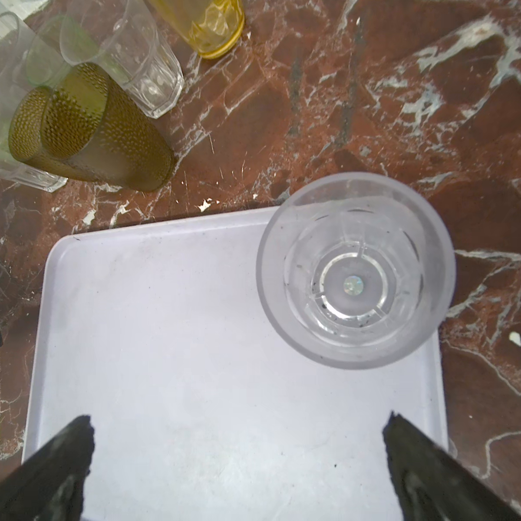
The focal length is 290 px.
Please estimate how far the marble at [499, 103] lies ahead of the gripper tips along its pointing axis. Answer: 16 cm
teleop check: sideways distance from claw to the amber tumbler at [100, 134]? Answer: 10 cm to the left
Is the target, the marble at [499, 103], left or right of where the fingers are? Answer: Right
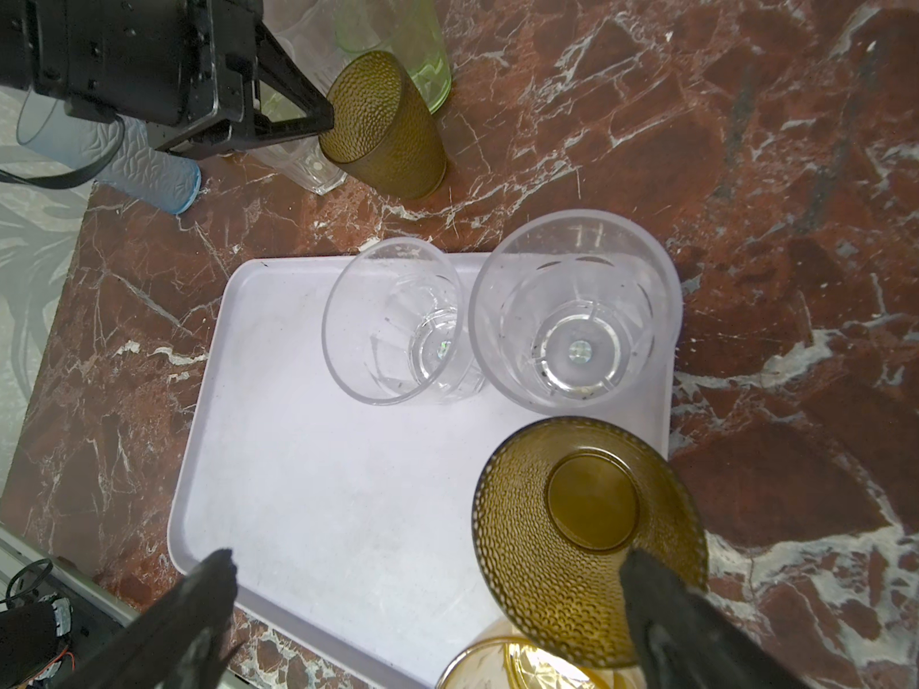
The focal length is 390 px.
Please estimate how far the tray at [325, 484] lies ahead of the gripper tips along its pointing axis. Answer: 17 cm
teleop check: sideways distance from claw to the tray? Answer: 7 cm to the left
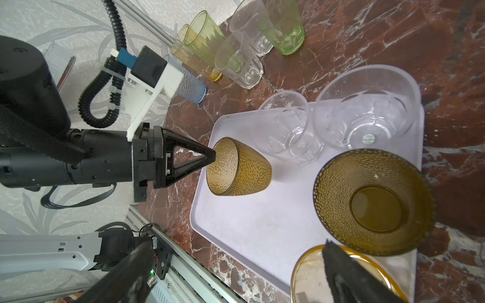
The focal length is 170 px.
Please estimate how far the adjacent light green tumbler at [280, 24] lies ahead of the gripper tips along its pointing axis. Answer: 31 cm
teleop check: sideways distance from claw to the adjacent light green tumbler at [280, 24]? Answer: 8 cm to the right
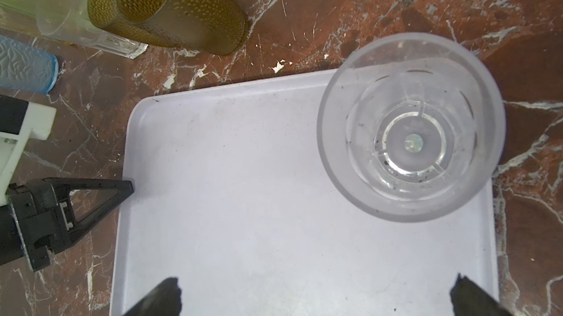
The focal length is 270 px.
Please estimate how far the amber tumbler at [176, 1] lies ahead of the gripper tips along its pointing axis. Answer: 17 cm
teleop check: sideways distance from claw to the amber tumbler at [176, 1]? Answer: 10 cm to the left
